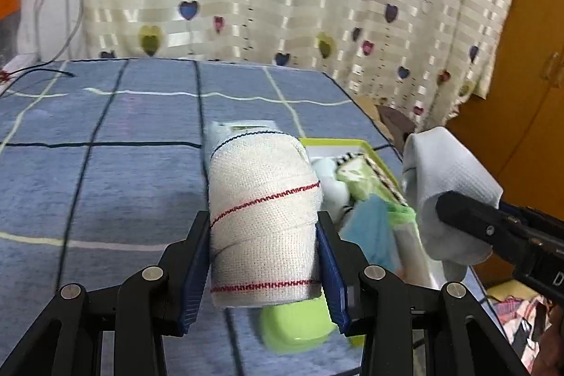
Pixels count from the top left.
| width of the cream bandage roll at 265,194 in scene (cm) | 4 |
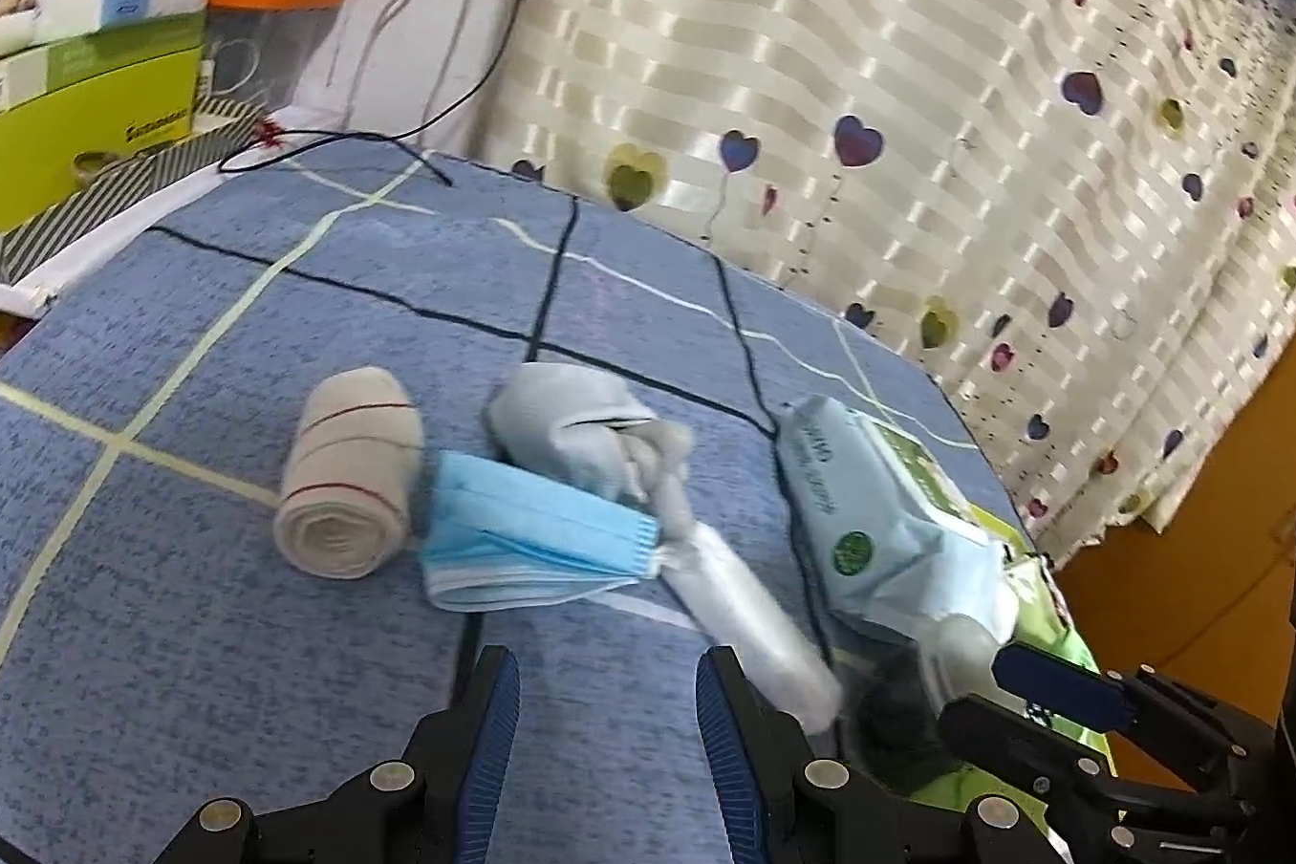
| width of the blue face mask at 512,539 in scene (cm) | 5 |
